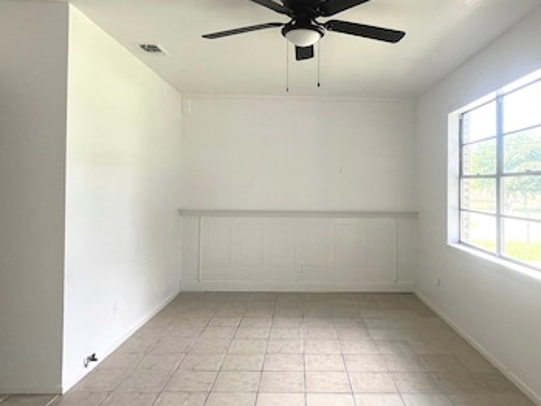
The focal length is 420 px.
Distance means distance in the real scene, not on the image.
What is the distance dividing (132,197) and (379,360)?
2602 millimetres

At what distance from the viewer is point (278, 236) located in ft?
18.2

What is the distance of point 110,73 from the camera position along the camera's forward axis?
3489 mm

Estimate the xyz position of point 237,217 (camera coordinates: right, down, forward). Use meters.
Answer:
(-0.39, 0.18, 5.60)

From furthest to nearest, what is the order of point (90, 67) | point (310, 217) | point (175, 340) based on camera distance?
1. point (310, 217)
2. point (175, 340)
3. point (90, 67)

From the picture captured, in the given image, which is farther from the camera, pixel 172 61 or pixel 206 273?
pixel 206 273

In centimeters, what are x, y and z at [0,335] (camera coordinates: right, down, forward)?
(-172, 85, 296)

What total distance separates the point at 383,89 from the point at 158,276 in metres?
3.39

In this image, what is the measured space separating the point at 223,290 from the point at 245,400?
9.44ft

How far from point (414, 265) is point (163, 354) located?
3353mm

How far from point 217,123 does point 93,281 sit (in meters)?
2.88

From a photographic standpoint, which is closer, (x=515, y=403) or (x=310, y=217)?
(x=515, y=403)

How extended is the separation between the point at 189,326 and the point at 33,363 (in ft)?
5.00

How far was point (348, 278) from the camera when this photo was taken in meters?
5.50

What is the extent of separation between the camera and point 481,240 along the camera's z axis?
372 centimetres

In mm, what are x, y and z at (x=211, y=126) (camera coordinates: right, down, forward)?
(-743, -1028, 5596)

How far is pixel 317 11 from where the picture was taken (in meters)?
2.27

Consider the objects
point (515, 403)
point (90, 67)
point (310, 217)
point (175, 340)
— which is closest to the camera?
point (515, 403)

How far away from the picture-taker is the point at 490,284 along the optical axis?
10.5 ft

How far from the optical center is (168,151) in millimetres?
5057

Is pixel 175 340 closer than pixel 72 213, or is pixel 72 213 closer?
pixel 72 213

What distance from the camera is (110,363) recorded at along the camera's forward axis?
3.43 meters

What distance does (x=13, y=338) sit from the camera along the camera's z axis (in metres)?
2.95
